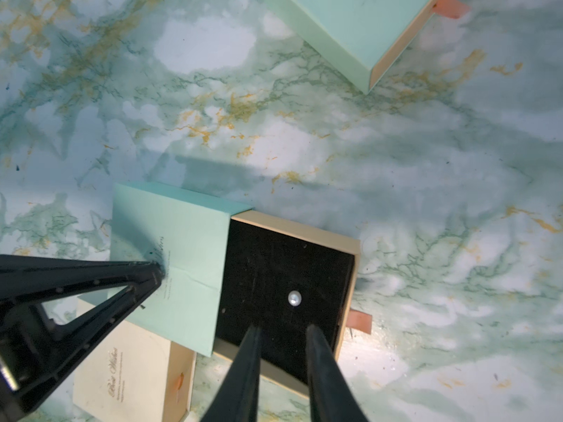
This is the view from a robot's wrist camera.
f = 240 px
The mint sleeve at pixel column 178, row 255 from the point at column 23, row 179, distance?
I get 0.225 metres.
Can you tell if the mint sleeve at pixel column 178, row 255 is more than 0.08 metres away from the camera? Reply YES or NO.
YES
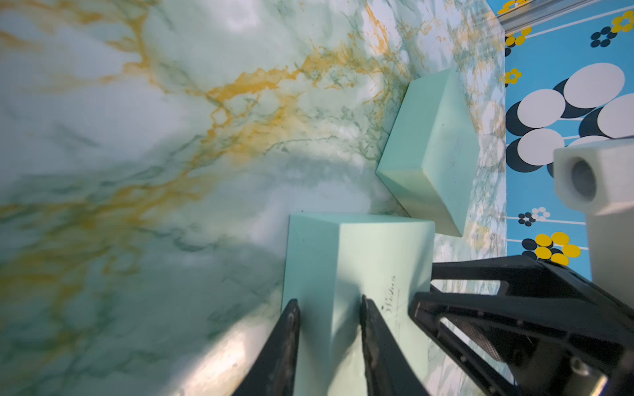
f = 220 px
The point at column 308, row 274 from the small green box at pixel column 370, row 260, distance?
I get 0.029 metres.
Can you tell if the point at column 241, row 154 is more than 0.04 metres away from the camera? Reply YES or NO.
YES
